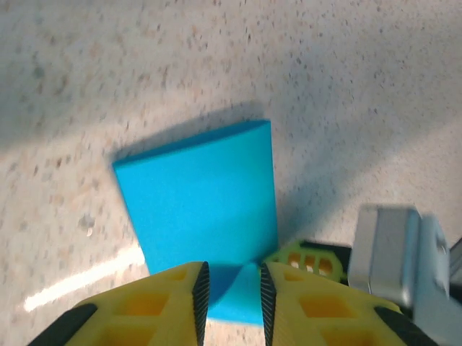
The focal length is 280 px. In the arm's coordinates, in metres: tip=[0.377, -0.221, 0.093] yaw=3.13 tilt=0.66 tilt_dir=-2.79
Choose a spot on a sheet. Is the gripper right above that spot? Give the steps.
Sheet: pixel (198, 194)
Going straight down, the gripper lands at: (154, 208)
Error right in the picture: about 0.026 m
Error up in the picture: about 0.003 m
Picture right, in the arm's axes = (cos(yaw), sin(yaw)) = (cos(3.13), sin(3.13)) = (-1.000, 0.012)
Picture up, in the arm's axes = (-sin(yaw), cos(yaw)) = (-0.012, -1.000)
Move = error right * picture right + error up * picture up = 0.026 * (-1.000, 0.012) + 0.003 * (-0.012, -1.000) = (-0.026, -0.003) m
New position = tip + move = (0.377, -0.221) + (-0.026, -0.003) = (0.351, -0.224) m
Length of the move = sqrt((-0.026)^2 + (-0.003)^2) = 0.026 m
Lined up (within 0.02 m)? 0.026 >= 0.02, so no
